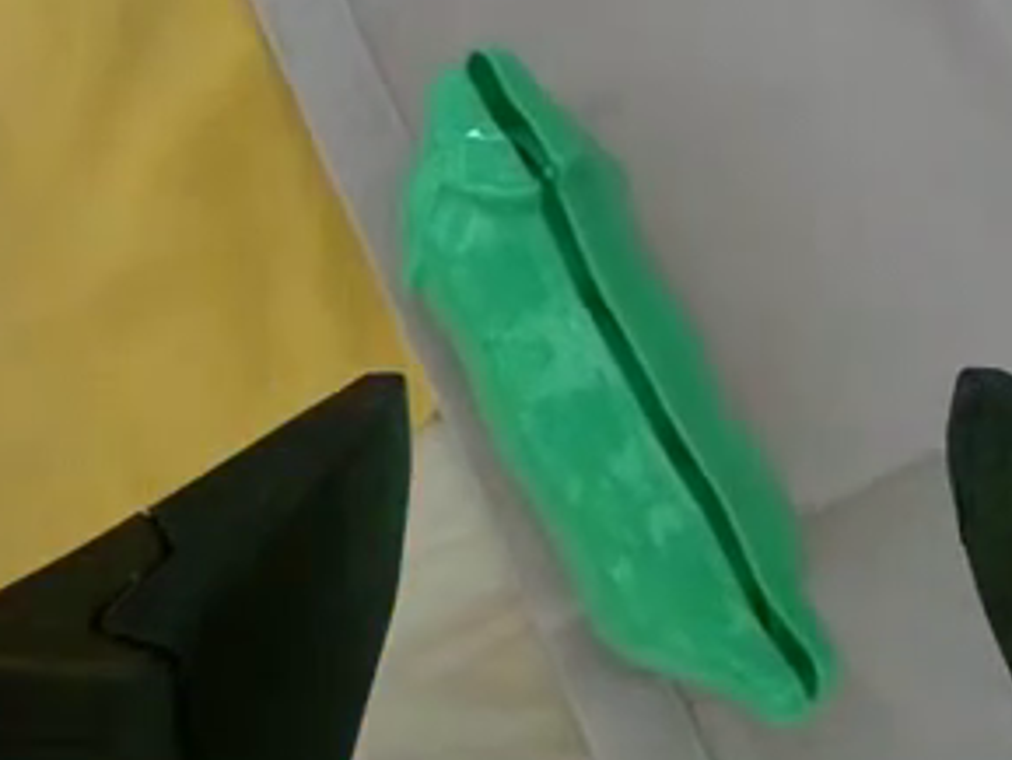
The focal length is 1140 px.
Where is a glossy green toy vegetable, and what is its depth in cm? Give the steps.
Location: (649, 485)
Edge pixels: (439, 79), (762, 717)
Span in pixels = sqrt((762 - 439)^2 + (717 - 79)^2) = 715 px
Physical span ≈ 9.3 cm
Depth = focal length * physical span / span in pixels = 1140 * 9.3 / 715 = 14.8 cm
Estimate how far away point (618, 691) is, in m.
0.160
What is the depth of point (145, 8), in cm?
19.1
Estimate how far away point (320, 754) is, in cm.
8.0
